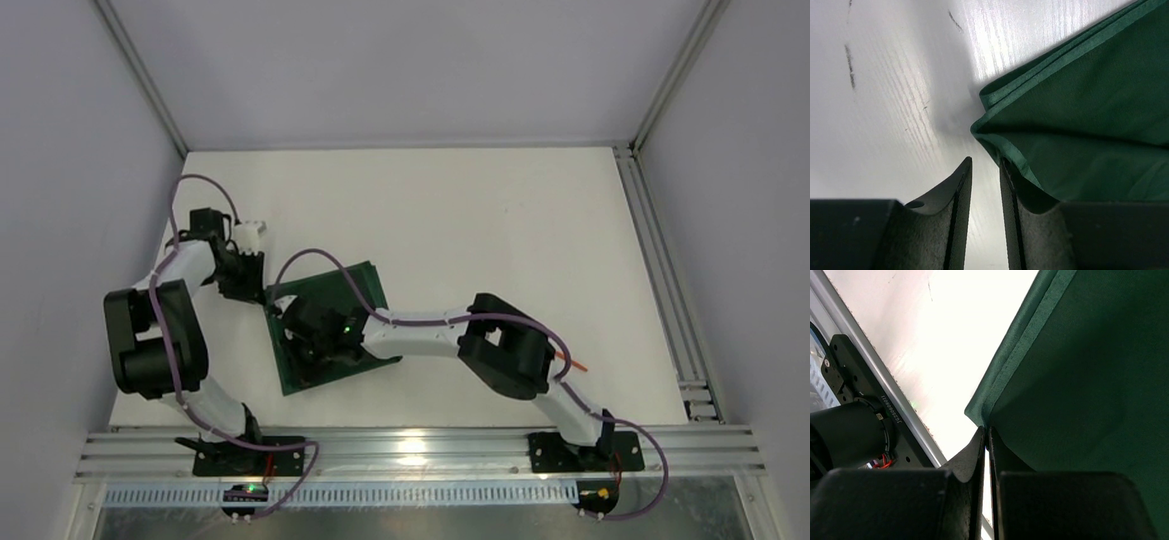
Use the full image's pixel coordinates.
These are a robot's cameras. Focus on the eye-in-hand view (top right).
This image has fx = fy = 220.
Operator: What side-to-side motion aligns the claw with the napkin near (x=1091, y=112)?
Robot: right: 3.2in
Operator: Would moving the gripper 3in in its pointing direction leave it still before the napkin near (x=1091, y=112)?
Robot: no
